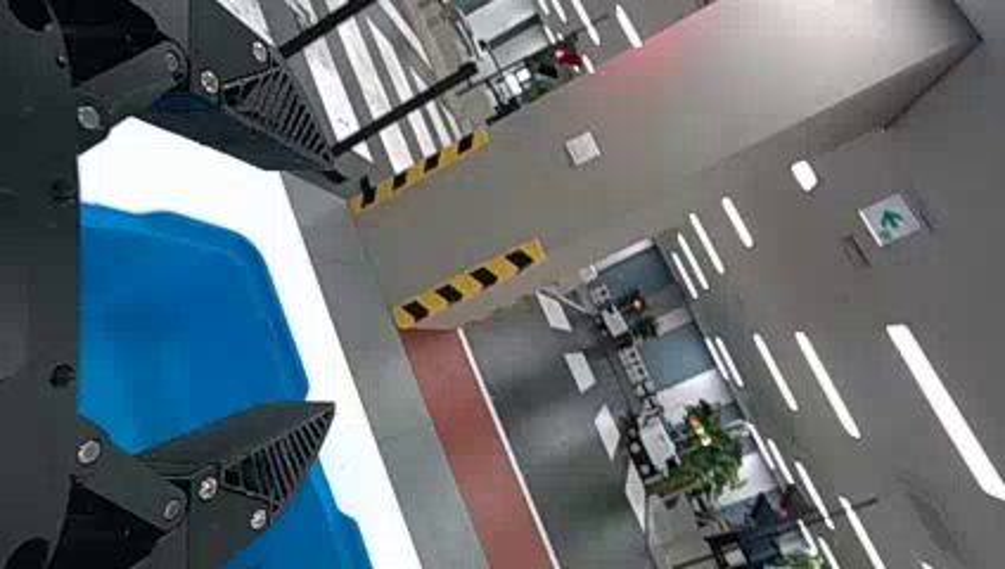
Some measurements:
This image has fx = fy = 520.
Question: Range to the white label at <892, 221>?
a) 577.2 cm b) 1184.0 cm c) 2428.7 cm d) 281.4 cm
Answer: d)

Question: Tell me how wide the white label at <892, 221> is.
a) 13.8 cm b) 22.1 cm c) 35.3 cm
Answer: b)

